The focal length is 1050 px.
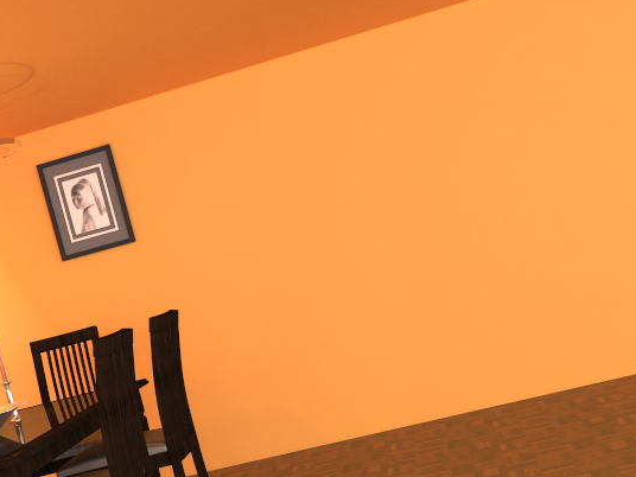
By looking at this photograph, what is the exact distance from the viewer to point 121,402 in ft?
9.37

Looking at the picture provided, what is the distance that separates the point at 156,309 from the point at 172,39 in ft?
4.80

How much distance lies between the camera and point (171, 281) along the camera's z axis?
4.76 m

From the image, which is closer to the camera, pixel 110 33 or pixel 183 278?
pixel 110 33

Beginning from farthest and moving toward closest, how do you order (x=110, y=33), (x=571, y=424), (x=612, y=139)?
(x=612, y=139)
(x=571, y=424)
(x=110, y=33)

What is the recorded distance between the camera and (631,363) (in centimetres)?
457

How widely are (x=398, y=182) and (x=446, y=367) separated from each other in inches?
33.0

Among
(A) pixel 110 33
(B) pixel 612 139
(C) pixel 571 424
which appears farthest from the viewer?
(B) pixel 612 139

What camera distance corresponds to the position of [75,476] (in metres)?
2.98

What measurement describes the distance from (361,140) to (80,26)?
1719 millimetres

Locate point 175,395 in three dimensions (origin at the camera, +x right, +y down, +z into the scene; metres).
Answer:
(-0.48, 0.52, 3.45)

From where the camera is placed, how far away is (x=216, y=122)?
15.5ft

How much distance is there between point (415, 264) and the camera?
15.2ft

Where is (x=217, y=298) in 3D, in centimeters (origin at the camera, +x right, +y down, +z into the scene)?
(-45, 27, 474)

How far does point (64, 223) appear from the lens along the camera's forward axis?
478 cm

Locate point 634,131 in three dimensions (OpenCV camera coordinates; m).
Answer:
(1.31, -0.44, 4.55)

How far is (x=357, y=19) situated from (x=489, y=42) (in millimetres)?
628

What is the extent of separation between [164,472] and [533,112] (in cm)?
229

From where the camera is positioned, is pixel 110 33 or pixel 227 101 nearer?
pixel 110 33

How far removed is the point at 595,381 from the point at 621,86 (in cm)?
125

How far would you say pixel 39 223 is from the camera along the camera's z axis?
4.81 m

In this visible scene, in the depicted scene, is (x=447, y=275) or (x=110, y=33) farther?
(x=447, y=275)

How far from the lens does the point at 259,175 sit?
4707 mm
